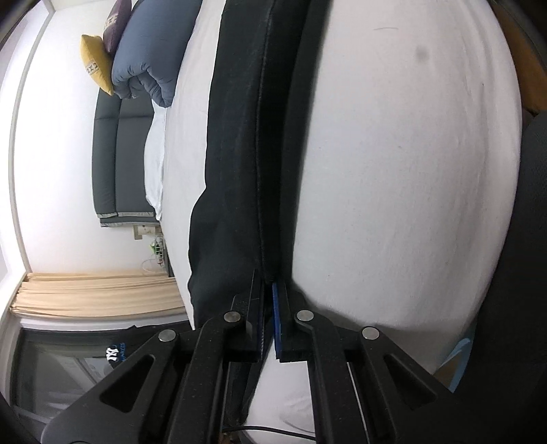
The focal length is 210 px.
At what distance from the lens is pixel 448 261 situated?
64 millimetres

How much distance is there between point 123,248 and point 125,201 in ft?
1.823

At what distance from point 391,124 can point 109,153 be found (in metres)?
1.973

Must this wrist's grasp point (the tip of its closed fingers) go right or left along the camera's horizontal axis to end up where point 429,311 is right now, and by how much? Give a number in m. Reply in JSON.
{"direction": "right", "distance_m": 0.070}

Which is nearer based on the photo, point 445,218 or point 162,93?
point 445,218

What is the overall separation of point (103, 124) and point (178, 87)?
115.8cm

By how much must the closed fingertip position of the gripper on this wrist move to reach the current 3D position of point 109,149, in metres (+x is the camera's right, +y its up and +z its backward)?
(-1.354, 0.690, -1.189)

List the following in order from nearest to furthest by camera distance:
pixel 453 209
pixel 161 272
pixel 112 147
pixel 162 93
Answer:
pixel 453 209 → pixel 162 93 → pixel 112 147 → pixel 161 272

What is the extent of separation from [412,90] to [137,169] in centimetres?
193.1

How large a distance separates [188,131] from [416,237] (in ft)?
1.655

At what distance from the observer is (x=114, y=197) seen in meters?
1.498

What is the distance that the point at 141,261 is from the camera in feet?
6.425

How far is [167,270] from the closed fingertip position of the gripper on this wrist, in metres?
2.127

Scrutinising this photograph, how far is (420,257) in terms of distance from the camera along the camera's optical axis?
2.98 inches

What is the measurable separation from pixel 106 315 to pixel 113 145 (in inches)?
58.91

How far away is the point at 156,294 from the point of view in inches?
72.81

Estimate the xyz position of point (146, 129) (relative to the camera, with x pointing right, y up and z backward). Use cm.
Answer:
(-103.3, 81.1, -142.1)

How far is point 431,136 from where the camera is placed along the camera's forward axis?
0.211 ft

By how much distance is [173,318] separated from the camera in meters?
1.698

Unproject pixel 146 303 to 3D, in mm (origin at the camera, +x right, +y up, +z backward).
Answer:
(-1200, -737, -1715)

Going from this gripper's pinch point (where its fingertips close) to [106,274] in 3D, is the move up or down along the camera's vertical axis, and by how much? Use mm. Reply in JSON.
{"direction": "down", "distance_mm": 479}

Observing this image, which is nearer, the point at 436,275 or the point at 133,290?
the point at 436,275

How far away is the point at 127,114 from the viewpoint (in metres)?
1.287

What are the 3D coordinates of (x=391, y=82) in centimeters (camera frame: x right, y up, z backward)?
(5.9, 7.1, -7.4)

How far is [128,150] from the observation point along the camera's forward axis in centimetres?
141.5

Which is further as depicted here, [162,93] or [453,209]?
[162,93]

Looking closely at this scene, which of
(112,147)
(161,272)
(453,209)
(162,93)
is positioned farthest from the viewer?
(161,272)
